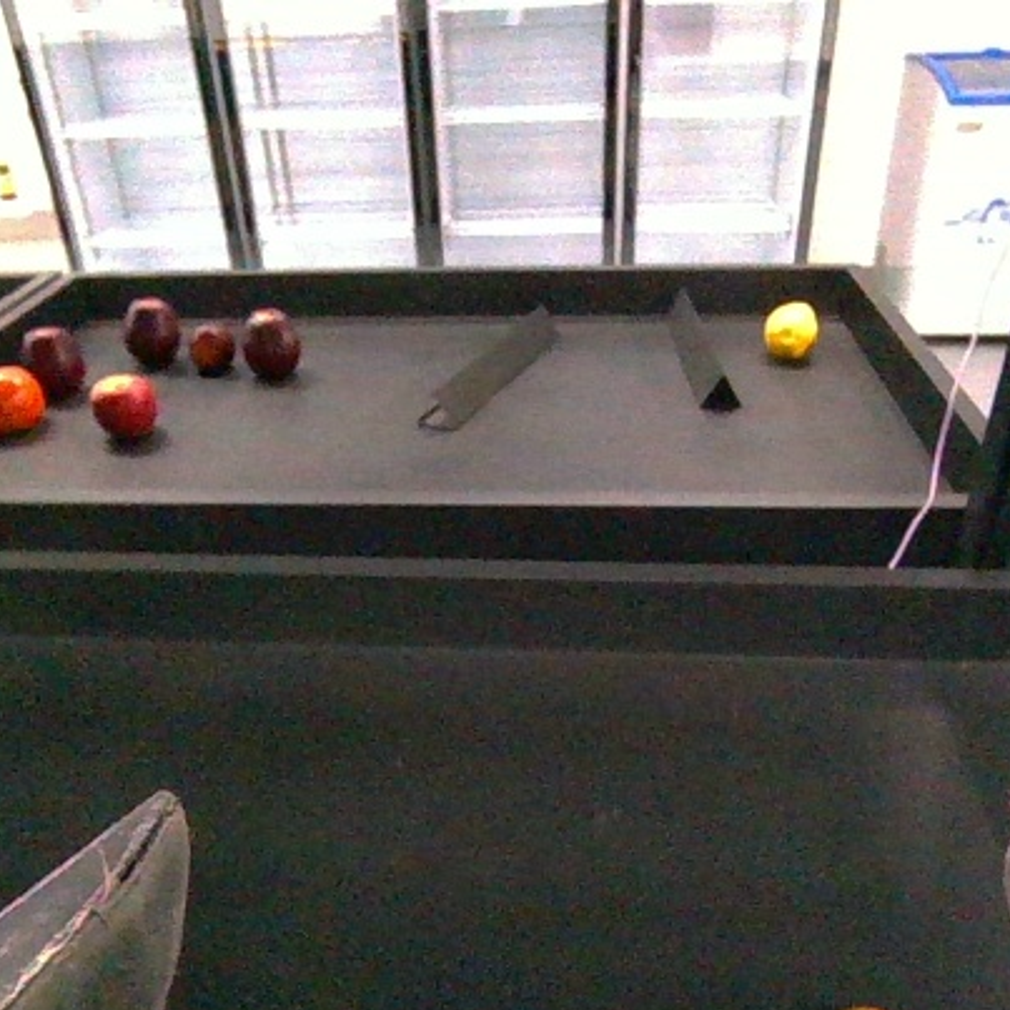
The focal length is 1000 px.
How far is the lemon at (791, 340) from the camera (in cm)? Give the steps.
Physical size ≈ 8.1 cm
Edge pixels: (791, 301), (791, 364)
Size in the image = 364 - 301 = 63 px
Distance from the camera = focal length × physical size / size in the image = 1000 × 8.1 / 63 = 128.6 cm
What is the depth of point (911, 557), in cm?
85.9
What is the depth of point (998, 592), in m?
0.757
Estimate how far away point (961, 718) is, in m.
0.737
